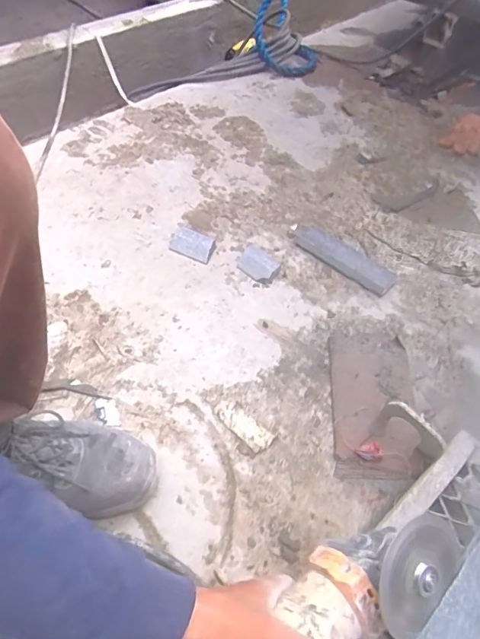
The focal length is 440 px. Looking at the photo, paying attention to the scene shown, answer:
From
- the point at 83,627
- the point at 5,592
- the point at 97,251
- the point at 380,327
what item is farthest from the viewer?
the point at 97,251

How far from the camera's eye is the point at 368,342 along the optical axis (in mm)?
724

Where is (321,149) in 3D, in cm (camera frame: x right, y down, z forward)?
(19.5, -40.6, 105.9)

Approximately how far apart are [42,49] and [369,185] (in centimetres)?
98.2

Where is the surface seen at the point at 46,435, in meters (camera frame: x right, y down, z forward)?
(-0.229, 0.137, 0.524)

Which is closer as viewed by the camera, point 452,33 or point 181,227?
point 181,227

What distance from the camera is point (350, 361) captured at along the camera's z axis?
0.697 metres

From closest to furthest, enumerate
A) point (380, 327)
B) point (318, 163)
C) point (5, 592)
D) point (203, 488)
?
point (5, 592) → point (203, 488) → point (380, 327) → point (318, 163)

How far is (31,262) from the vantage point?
13.10 inches

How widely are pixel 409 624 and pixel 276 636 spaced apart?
0.130 meters

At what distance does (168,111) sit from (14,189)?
3.174 feet

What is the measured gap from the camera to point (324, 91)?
1.218 metres

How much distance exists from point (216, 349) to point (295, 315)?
15.2cm

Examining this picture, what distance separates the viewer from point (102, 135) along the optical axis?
3.454ft

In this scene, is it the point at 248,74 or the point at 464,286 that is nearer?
the point at 464,286

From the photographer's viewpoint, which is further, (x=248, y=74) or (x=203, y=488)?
(x=248, y=74)

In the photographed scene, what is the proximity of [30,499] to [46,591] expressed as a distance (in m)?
0.058

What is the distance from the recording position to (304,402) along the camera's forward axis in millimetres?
658

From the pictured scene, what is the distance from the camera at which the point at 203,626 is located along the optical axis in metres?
0.338

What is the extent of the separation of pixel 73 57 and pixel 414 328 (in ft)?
4.076

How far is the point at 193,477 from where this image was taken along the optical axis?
587mm

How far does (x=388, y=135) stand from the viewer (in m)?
1.095

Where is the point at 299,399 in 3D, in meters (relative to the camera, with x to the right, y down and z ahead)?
(0.088, 0.119, 0.659)
